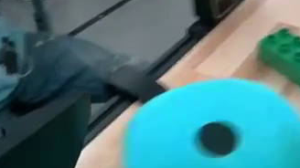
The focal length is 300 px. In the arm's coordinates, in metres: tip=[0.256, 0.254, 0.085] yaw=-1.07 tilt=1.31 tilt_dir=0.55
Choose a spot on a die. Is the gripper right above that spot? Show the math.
Die: pixel (219, 145)
Going straight down, the gripper lands at: (206, 139)
Offset right in the image ≈ 0.006 m
Offset up in the image ≈ -0.004 m
Image right, in the arm's axes = (cos(yaw), sin(yaw)) = (cos(-1.07), sin(-1.07)) = (0.480, -0.877)
Image up, in the arm's axes = (-sin(yaw), cos(yaw)) = (0.877, 0.480)
Move = offset right * image right + offset up * image up = 0.006 * (0.480, -0.877) + (-0.004) * (0.877, 0.480) = (-0.001, -0.007) m
New position = tip + move = (0.256, 0.254) + (-0.001, -0.007) = (0.255, 0.247) m
Distance to move = sqrt((-0.001)^2 + (-0.007)^2) = 0.007 m
Lined up (within 0.02 m)? 0.007 < 0.02, so yes
